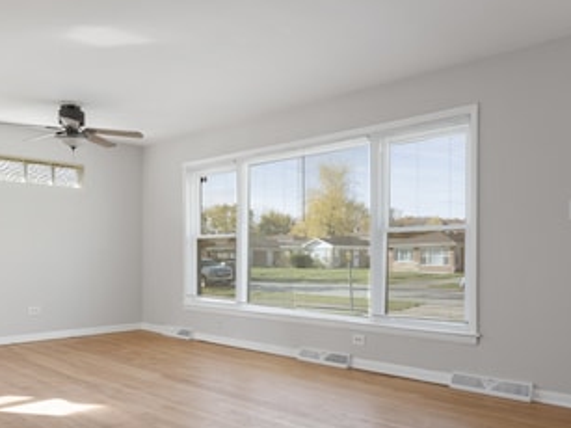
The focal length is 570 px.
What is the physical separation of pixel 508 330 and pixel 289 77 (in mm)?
2757

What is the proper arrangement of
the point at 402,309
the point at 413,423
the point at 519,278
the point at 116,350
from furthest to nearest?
the point at 116,350 > the point at 402,309 > the point at 519,278 > the point at 413,423

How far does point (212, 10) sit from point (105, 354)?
12.9 feet

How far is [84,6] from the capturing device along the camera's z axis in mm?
3716

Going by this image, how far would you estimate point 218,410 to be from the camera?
381 cm

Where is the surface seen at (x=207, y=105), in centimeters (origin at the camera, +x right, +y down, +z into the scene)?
(-77, -108, 595)

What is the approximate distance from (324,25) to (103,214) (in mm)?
4931

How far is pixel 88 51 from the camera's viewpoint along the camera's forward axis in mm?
4486

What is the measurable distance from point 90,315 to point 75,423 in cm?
422

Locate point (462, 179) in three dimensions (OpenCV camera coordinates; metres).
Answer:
(1.46, -0.27, 4.62)

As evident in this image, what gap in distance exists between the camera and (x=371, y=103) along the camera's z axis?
526 centimetres

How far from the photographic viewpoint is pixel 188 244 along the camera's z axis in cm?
738

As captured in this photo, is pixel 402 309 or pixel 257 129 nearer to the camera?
pixel 402 309

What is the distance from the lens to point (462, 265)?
456 cm

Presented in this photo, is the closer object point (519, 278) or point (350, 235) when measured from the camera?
point (519, 278)

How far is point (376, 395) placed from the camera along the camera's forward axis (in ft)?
13.6

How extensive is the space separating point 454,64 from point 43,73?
341 centimetres

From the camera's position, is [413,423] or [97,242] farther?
[97,242]

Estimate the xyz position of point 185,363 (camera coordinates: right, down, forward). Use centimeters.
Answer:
(-98, 148, 550)

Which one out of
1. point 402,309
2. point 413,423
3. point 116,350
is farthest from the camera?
point 116,350

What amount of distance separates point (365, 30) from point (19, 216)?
5.07 meters

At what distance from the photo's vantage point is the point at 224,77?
5.03 meters

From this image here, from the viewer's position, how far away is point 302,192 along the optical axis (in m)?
6.06
